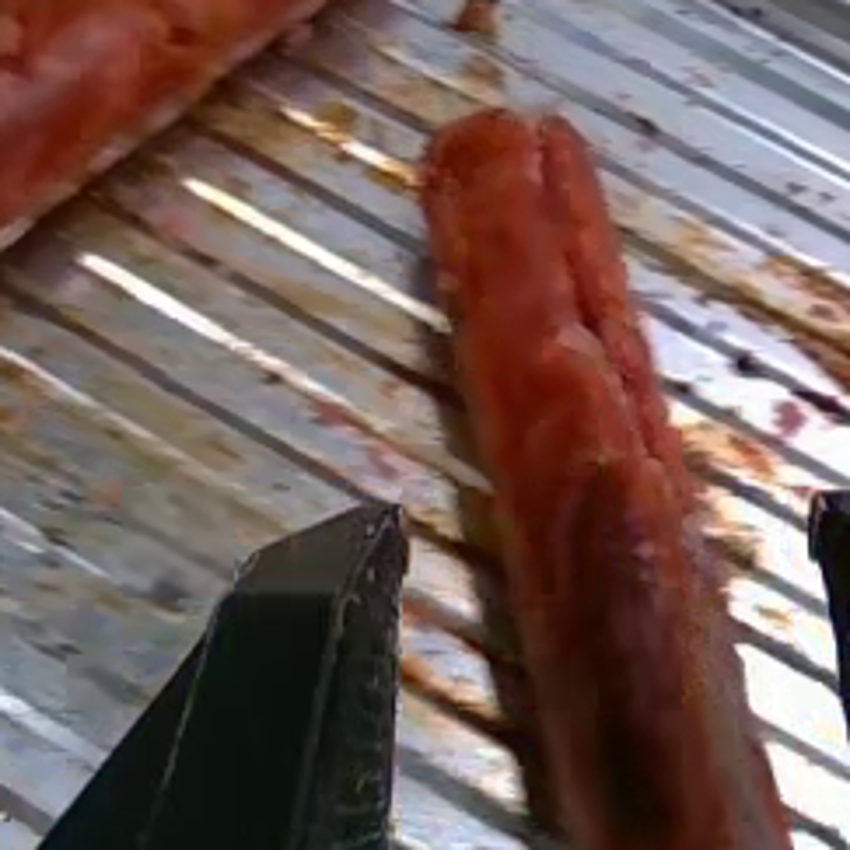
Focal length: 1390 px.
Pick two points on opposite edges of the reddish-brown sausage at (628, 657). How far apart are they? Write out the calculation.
Physical size ~ 1.9 cm
Edges: (531, 676), (727, 639)
Size in the image = sqrt((727 - 531)**2 + (676 - 639)**2) = 199 px
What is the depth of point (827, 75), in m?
0.17
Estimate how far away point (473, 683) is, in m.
0.14
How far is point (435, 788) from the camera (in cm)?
13.3
